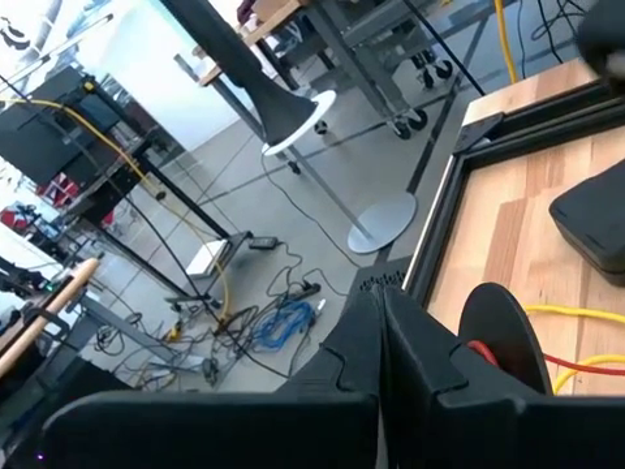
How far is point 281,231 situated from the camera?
276.0cm

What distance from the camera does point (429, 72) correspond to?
2.762 m

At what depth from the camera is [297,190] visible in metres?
3.095

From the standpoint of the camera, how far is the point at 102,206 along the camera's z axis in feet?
7.909

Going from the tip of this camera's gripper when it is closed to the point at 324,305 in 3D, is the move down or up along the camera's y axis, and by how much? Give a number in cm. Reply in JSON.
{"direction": "down", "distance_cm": 29.5}

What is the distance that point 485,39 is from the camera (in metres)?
2.726

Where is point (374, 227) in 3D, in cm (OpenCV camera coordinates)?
(30.3, -3.4, 202.8)

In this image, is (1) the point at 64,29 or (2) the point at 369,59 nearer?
(2) the point at 369,59

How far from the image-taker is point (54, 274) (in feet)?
7.259

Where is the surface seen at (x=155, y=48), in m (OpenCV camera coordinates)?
(-1.959, -2.331, 5.432)

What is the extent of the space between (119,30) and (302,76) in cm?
307.7

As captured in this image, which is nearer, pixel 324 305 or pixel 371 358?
pixel 371 358

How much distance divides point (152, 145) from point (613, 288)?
248.5cm

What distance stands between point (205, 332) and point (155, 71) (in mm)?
4247

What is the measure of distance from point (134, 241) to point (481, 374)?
4333 mm

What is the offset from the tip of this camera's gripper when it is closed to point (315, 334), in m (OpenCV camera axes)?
(-0.001, 0.397, 1.659)

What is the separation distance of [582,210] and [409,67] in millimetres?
3178

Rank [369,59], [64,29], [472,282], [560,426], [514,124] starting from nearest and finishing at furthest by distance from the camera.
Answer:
[560,426] < [472,282] < [514,124] < [369,59] < [64,29]

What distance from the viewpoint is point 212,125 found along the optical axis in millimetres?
5793

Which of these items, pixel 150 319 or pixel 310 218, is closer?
pixel 310 218

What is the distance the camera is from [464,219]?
46.4cm

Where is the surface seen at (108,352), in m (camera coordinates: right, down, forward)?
(-1.118, 0.651, 2.387)

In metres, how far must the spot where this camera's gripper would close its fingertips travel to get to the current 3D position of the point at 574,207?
0.292

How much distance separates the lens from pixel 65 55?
5.291m

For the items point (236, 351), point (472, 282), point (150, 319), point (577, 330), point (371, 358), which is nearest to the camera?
point (371, 358)

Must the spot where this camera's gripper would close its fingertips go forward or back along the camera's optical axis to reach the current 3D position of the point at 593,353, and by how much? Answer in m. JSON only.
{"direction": "forward", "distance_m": 0.165}

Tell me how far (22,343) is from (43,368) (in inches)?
14.14
